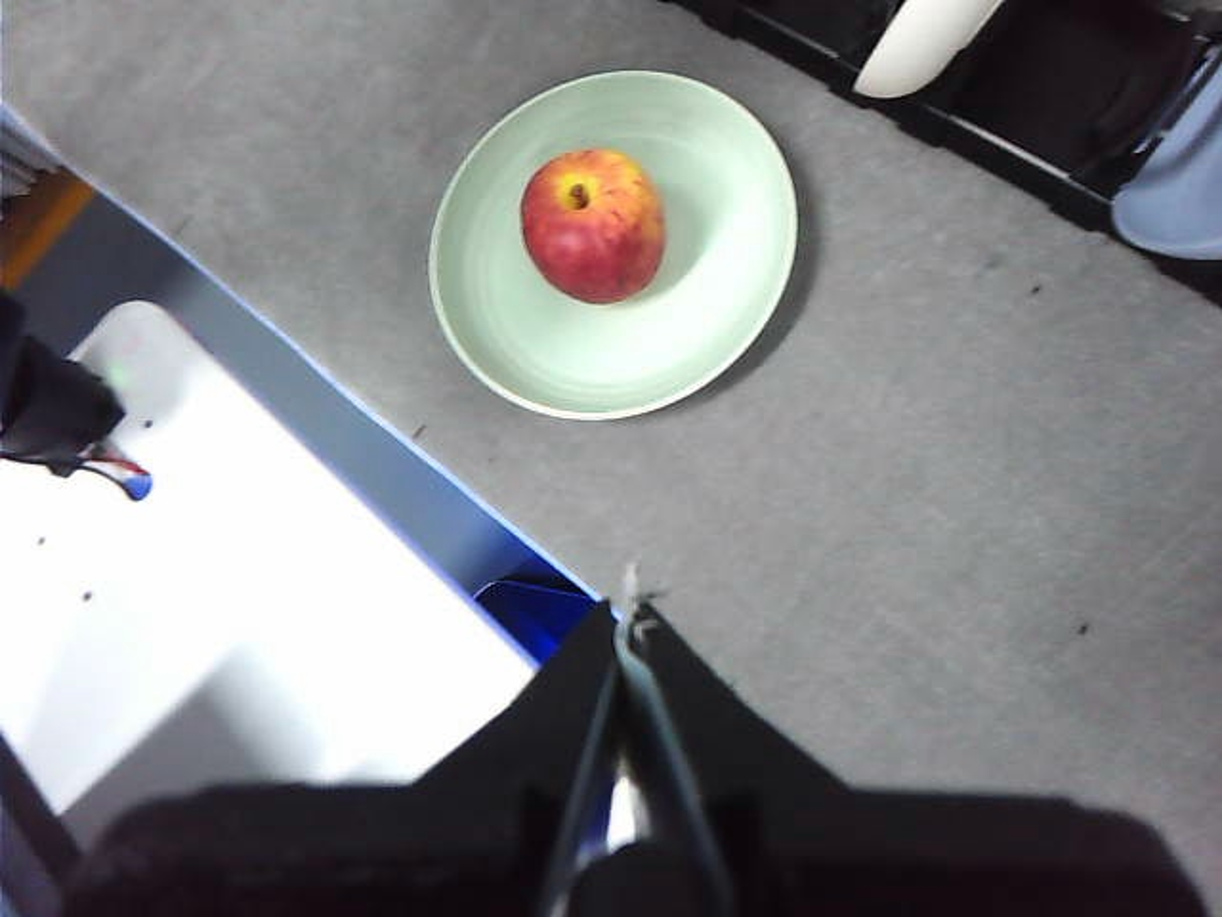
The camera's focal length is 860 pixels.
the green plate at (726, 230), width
about 19.7 centimeters
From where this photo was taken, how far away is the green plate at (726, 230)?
about 46.2 centimeters
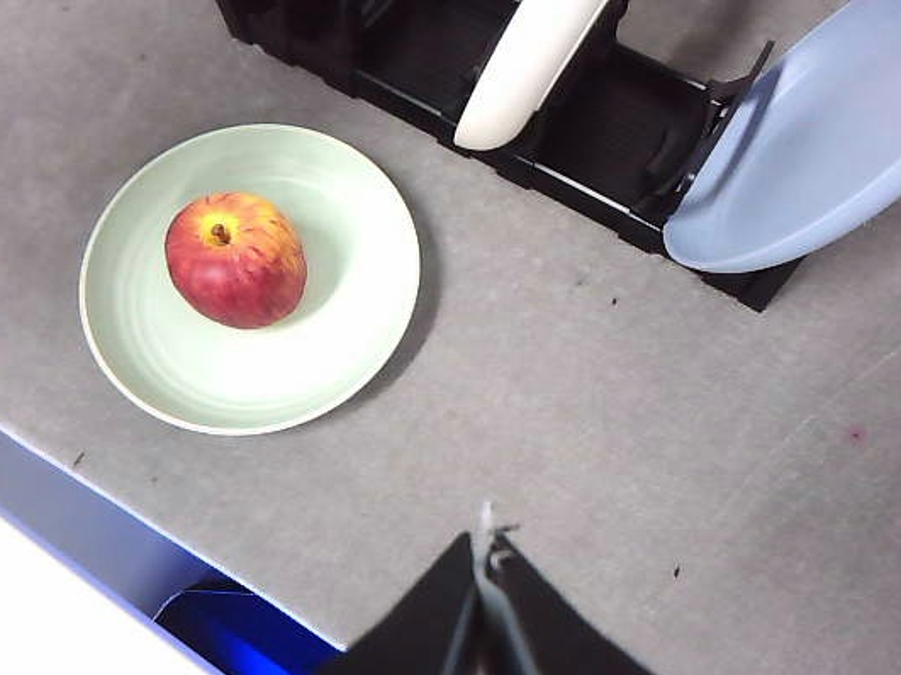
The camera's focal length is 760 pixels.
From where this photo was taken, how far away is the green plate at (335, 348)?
about 45.4 centimeters
